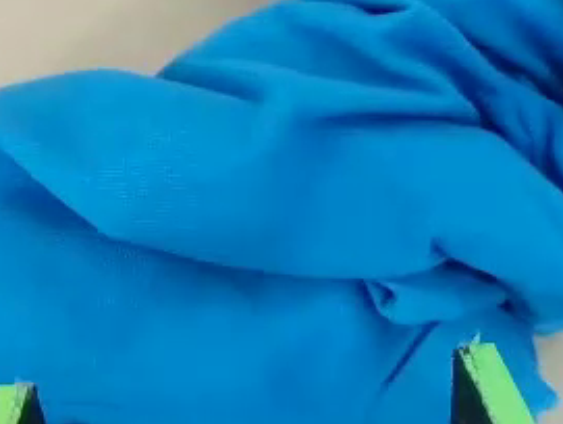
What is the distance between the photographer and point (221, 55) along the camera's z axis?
0.19 meters

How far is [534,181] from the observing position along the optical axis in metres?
0.19

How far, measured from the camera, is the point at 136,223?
0.17 m

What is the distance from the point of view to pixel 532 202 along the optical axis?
0.19 m

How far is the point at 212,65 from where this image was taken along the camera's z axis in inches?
7.21

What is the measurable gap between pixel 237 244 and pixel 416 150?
0.05 m

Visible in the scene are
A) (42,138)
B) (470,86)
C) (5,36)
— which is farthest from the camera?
(5,36)

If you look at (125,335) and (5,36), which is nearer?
(125,335)

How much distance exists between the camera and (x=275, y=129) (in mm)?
170

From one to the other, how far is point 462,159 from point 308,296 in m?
0.05

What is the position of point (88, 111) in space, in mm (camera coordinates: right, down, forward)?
(-45, -23, 172)

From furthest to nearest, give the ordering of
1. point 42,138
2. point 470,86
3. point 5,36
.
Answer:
point 5,36 > point 470,86 > point 42,138

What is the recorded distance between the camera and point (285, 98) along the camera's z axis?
0.17 meters

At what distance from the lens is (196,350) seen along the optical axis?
0.18 m

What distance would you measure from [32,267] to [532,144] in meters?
0.14

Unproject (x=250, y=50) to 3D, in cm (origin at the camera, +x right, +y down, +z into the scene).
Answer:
(-0.8, -4.1, 18.9)

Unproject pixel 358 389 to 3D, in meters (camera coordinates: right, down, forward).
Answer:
(0.019, 0.045, 0.186)

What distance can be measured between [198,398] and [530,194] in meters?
0.10

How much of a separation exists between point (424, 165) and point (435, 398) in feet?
0.20

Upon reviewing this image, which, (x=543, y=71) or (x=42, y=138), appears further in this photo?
(x=543, y=71)

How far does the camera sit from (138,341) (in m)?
0.19

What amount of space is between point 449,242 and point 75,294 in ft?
0.31
